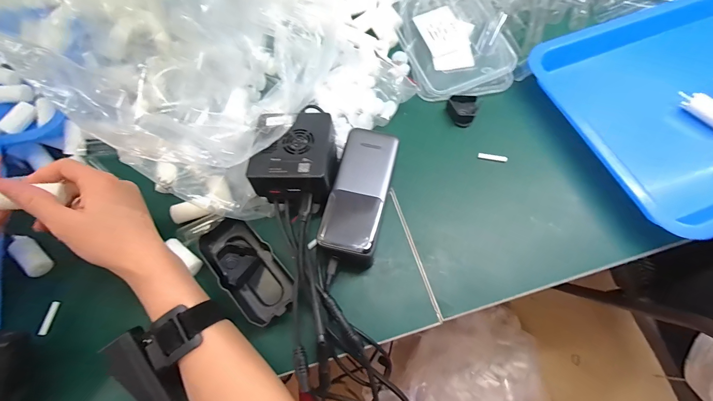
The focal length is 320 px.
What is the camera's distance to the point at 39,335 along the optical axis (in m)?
0.302

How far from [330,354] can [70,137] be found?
1.226 ft

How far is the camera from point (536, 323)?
3.296ft

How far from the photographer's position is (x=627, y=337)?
0.855 metres

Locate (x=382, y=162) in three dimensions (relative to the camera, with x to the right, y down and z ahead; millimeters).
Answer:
(25, -38, 318)

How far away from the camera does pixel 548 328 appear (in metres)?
0.987

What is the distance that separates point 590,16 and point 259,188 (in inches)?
19.34

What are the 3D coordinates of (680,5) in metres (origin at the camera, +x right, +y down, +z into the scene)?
(0.416, -0.250, 0.414)

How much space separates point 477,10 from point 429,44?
8.0 centimetres

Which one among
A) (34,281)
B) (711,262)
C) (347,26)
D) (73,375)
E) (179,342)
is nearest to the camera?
(179,342)

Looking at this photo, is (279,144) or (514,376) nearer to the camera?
(279,144)

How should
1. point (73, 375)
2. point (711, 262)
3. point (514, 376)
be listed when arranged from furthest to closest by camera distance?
point (514, 376) → point (711, 262) → point (73, 375)

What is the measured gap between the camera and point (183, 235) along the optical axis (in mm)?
332

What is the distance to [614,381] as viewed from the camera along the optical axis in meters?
0.866

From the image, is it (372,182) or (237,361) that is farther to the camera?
(372,182)

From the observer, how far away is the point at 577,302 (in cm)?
94.7

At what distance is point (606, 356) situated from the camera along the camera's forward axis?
885 mm

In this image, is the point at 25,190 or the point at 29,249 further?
the point at 29,249

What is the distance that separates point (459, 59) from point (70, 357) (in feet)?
1.687

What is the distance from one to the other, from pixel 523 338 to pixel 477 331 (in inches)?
7.56

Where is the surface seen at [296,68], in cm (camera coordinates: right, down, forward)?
(-6.1, -13.5, 32.9)

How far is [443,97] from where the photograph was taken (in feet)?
1.301

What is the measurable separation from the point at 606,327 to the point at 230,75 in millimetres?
1106
